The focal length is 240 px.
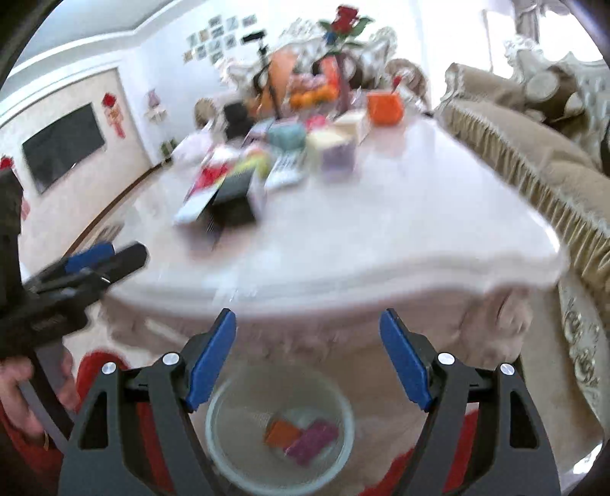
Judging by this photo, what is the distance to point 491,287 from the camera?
5.65 inches

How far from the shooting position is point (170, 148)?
9.470ft

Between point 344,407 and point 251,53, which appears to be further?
point 251,53

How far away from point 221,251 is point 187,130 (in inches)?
141.06

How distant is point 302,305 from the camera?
166 mm

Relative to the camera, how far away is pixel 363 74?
4.739ft

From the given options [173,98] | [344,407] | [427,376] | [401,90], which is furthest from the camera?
[173,98]

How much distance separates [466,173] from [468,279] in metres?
0.188

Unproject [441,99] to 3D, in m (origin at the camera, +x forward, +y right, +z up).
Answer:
(1.058, 0.826, 0.934)

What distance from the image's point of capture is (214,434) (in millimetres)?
285

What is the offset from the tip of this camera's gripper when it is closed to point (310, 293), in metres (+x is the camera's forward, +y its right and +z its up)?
(0.039, 0.000, 0.004)

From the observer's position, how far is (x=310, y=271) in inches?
7.14

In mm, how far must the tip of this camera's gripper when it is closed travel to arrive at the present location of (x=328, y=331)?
51

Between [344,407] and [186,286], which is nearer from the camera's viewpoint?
[186,286]

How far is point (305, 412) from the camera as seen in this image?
45.9cm

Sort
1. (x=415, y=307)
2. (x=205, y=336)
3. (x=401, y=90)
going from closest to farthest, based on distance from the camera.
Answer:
1. (x=205, y=336)
2. (x=415, y=307)
3. (x=401, y=90)

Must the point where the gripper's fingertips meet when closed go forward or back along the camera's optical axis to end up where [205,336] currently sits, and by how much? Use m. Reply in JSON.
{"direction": "back", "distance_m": 0.044}

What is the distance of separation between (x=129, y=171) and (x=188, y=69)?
1664mm

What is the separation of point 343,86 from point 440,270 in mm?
583

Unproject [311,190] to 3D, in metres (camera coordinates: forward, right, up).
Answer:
(0.281, 0.003, 0.072)

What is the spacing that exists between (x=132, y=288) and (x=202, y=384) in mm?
223

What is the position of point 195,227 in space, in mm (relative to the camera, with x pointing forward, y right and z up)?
(203, -107, 21)

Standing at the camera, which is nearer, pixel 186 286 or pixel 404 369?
pixel 404 369

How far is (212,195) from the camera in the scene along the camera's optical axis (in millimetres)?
231

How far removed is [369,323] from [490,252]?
0.121 m

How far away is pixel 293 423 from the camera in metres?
0.447

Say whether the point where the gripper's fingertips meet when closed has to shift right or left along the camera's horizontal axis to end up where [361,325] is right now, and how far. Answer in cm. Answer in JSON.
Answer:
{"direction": "right", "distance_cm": 3.8}
